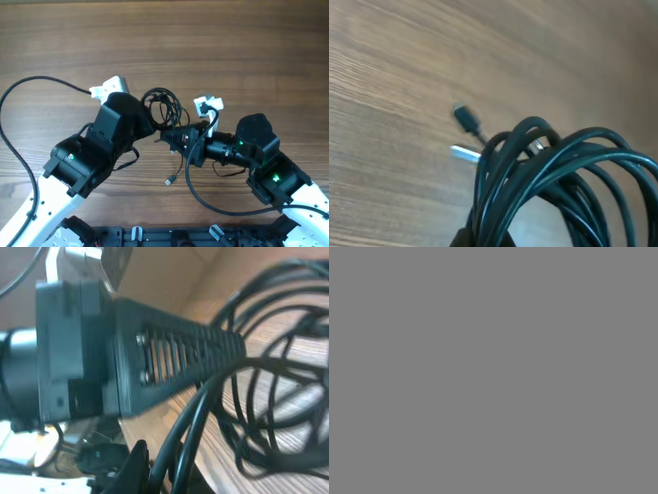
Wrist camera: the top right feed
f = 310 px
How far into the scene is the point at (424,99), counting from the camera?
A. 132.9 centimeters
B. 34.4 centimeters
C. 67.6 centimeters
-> B. 34.4 centimeters
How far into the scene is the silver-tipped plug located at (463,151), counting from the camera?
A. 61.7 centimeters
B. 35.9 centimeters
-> B. 35.9 centimeters
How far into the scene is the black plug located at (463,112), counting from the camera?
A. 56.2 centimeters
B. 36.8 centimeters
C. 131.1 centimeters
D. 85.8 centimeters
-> B. 36.8 centimeters
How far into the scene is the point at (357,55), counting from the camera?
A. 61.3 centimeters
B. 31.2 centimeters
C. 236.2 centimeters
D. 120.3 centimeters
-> B. 31.2 centimeters
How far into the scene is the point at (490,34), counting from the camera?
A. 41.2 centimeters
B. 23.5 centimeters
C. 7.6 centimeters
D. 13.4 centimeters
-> A. 41.2 centimeters
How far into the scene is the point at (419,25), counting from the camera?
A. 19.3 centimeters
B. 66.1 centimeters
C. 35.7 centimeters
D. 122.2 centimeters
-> C. 35.7 centimeters
